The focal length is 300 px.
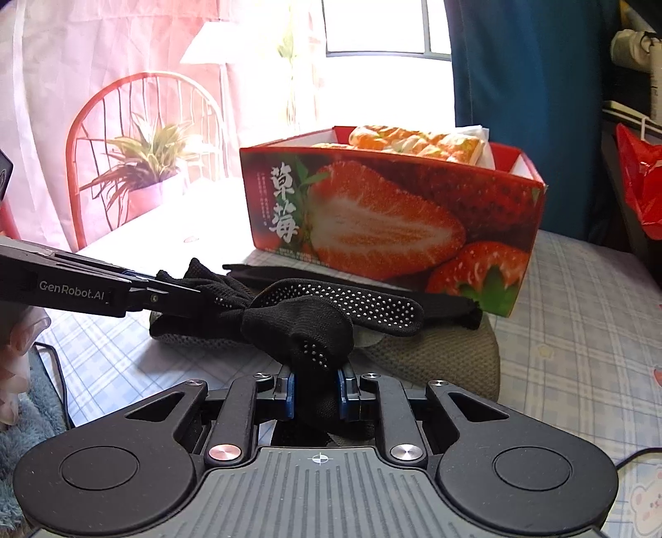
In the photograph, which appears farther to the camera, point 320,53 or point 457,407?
point 320,53

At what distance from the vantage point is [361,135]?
13.20 inches

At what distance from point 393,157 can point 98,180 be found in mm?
547

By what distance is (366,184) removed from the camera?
25.9 cm

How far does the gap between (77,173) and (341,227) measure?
1.671 ft

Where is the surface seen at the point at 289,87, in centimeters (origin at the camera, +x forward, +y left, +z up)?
(81.1, 8.3, 63.0)

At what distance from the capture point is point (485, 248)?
0.750 feet

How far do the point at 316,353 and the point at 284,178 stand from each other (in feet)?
0.761

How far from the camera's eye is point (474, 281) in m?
0.250

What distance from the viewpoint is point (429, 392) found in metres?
0.084

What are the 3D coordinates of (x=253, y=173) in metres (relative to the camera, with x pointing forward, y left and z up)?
(0.320, 0.069, 0.129)

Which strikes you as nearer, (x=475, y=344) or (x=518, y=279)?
(x=475, y=344)

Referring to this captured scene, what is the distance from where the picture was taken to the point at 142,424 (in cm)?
6.0

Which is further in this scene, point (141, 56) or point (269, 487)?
point (141, 56)

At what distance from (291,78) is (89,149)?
65.5 cm

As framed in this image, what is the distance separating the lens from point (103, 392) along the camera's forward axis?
0.666 feet

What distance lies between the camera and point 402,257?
0.915 ft

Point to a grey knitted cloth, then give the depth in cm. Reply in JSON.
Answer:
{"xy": [435, 356], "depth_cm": 18.8}
